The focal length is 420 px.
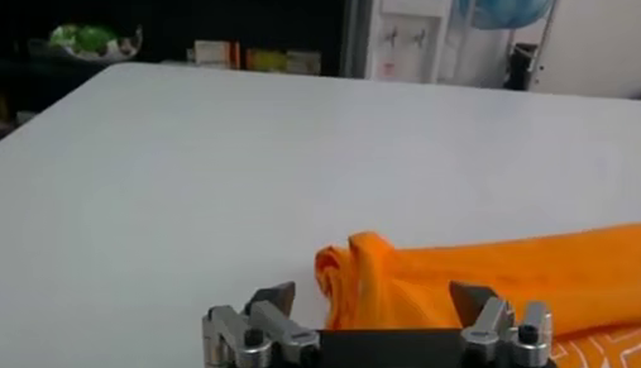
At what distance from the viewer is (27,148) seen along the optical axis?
413 mm

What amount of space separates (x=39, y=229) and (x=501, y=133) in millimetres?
492

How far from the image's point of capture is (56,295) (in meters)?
0.26

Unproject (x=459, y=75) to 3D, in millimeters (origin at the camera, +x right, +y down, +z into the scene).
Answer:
(684, -532, 1991)

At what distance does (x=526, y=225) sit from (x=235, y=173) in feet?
0.87

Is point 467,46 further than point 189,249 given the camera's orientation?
Yes

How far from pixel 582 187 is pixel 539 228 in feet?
0.37

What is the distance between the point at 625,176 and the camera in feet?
1.43

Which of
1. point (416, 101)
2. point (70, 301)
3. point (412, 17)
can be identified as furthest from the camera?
point (412, 17)

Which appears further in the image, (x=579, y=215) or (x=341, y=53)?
(x=341, y=53)

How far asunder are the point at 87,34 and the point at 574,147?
5.606 feet

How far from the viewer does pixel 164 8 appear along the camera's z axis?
5.795 feet

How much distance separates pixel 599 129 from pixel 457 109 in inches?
8.08

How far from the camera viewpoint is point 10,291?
0.26 metres

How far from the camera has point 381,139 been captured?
1.570 ft

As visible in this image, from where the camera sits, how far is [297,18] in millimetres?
1792

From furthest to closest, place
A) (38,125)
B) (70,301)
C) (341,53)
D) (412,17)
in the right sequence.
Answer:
(341,53)
(412,17)
(38,125)
(70,301)

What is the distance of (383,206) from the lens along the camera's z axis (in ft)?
1.18

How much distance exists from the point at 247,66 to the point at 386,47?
632mm

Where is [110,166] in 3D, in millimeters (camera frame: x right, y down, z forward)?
(-188, -16, 392)

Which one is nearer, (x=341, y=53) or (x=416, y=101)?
(x=416, y=101)

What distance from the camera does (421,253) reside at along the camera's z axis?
11.19 inches

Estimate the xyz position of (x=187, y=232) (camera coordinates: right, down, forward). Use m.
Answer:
(-0.097, 0.036, 0.315)
